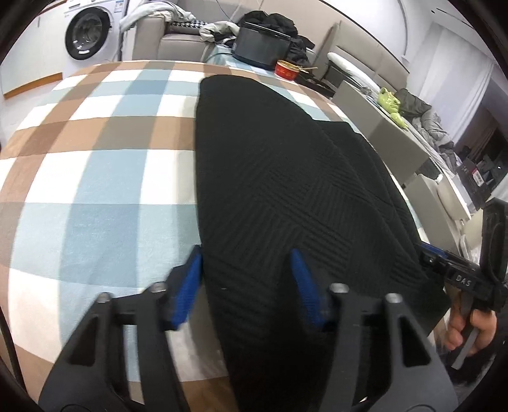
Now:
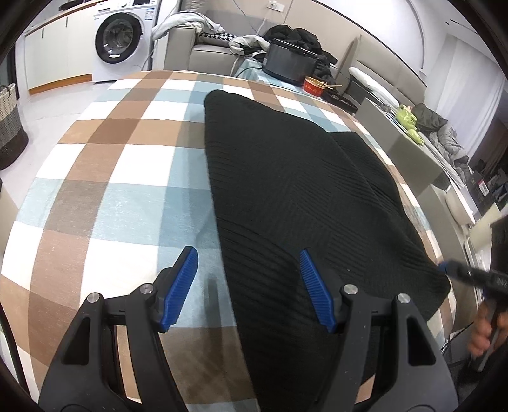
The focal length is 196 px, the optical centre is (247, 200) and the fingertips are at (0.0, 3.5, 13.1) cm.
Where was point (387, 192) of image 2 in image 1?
[377, 185]
